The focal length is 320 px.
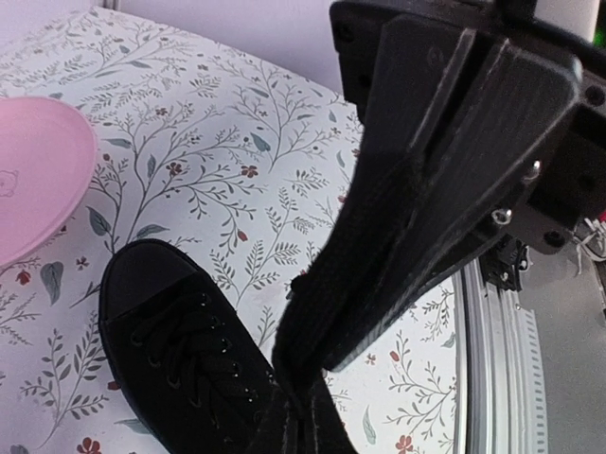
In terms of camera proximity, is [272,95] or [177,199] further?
[272,95]

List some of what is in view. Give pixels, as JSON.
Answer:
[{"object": "laces", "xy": [190, 345]}]

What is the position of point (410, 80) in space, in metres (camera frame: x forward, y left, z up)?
(0.060, -0.023, 0.030)

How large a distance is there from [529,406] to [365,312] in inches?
15.31

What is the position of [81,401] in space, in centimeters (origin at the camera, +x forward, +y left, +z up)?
(14.9, 13.7, -11.2)

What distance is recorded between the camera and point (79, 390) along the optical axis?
152 millimetres

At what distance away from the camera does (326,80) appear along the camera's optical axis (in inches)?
20.96

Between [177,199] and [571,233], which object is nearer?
[571,233]

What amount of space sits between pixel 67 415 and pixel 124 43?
0.470m

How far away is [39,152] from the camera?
0.741 feet

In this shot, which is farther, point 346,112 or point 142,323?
point 346,112

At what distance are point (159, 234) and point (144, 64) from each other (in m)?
0.273

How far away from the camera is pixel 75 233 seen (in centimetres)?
21.1

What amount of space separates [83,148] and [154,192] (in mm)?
80

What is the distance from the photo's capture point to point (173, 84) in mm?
362

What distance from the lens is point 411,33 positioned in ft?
0.207

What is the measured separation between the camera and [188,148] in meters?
0.307

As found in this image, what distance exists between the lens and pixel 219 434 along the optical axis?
131 mm
